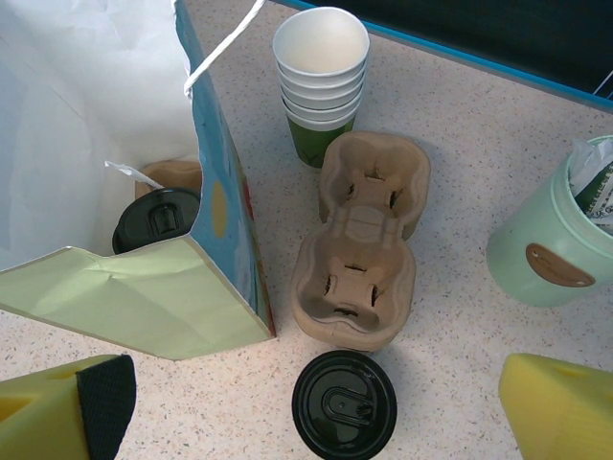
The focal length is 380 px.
(1) Compute the distance along the gripper's forward axis from the finger tips to the pulp cup carrier at (x=362, y=240). I need it in centimetres.
Solution: approx. 24.0 cm
(2) Tell me the sideways offset of the mint-green canister at (x=546, y=240) relative to the end effector. I need it in centimetres.
Solution: right by 20.3 cm
(3) left or right of the gripper, the pulp cup carrier at (x=362, y=240)?
Solution: right
(4) Given the gripper's current pointing direction, how far ahead of the fingertips is the mint-green canister at (x=546, y=240), in centimetres?
Solution: approx. 21.7 cm
